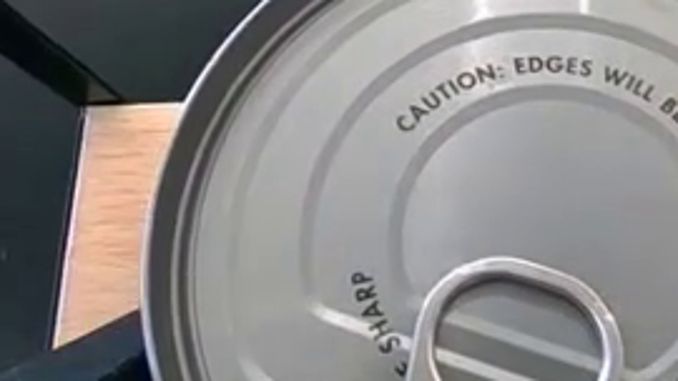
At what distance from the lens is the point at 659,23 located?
0.280 ft

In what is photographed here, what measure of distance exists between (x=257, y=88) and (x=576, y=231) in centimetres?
3.8

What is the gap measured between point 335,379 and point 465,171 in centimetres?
2.5

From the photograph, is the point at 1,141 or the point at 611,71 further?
the point at 1,141

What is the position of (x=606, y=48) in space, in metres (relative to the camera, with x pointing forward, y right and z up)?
(0.086, 0.029, 0.016)

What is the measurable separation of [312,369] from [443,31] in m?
0.039

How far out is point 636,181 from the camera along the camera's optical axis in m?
0.081

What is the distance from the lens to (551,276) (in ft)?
0.260

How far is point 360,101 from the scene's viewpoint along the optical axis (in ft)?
0.294

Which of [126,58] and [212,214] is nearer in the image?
[212,214]

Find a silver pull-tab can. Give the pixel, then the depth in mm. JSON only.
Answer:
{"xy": [563, 256], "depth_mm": 81}

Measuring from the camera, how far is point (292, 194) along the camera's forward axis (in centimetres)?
8.9

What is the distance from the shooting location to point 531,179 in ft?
0.273

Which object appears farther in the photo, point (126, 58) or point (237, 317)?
point (126, 58)

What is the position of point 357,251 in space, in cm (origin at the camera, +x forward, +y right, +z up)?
(8.6, 0.2, -0.6)

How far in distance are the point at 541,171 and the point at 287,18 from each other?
0.109 ft

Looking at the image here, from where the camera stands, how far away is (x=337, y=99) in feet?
0.296

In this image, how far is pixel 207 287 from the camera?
0.284 ft
